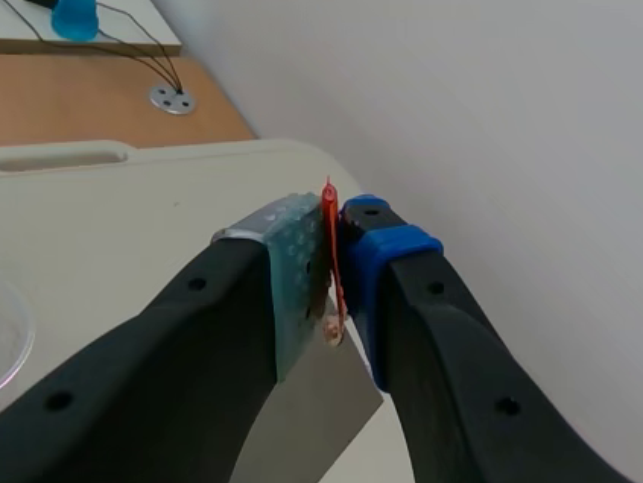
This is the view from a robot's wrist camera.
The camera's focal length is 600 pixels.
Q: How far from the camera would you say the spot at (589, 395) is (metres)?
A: About 0.62 m
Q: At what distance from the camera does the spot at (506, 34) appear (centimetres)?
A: About 60 cm
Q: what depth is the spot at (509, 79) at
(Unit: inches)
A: About 24 in
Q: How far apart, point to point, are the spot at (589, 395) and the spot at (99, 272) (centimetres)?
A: About 49 cm
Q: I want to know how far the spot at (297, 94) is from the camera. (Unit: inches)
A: About 35 in
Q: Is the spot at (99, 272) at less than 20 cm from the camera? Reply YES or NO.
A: NO
